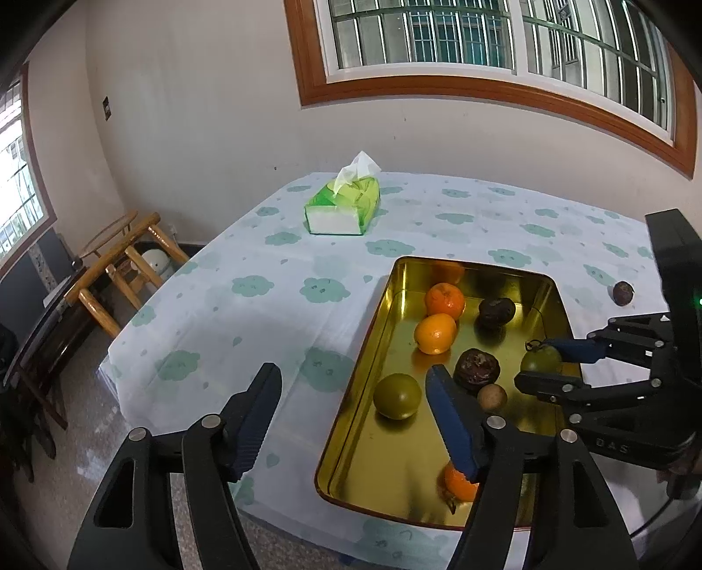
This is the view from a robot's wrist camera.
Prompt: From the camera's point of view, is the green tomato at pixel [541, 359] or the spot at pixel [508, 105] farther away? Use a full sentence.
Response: Of the spot at pixel [508, 105] and the green tomato at pixel [541, 359], the one farther from the camera is the spot at pixel [508, 105].

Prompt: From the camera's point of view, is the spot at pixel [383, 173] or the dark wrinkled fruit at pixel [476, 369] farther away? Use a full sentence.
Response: Of the dark wrinkled fruit at pixel [476, 369] and the spot at pixel [383, 173], the one farther from the camera is the spot at pixel [383, 173].

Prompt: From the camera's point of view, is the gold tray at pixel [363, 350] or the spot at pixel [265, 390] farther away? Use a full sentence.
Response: Of the spot at pixel [265, 390] and the gold tray at pixel [363, 350], the one farther from the camera is the gold tray at pixel [363, 350].

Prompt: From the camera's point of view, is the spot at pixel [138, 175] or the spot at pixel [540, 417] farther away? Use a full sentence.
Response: Of the spot at pixel [540, 417] and the spot at pixel [138, 175], the one farther from the camera is the spot at pixel [138, 175].

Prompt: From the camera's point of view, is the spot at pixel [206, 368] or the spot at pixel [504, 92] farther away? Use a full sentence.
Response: Of the spot at pixel [504, 92] and the spot at pixel [206, 368], the one farther from the camera is the spot at pixel [504, 92].

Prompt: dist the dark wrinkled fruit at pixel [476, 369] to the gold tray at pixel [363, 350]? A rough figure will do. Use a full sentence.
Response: Measured in 3D, the distance from the dark wrinkled fruit at pixel [476, 369] to the gold tray at pixel [363, 350] is 94 millimetres.

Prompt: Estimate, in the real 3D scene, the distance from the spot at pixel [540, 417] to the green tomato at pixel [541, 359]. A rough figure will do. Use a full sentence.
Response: The estimated distance from the green tomato at pixel [541, 359] to the spot at pixel [540, 417] is 66 millimetres.

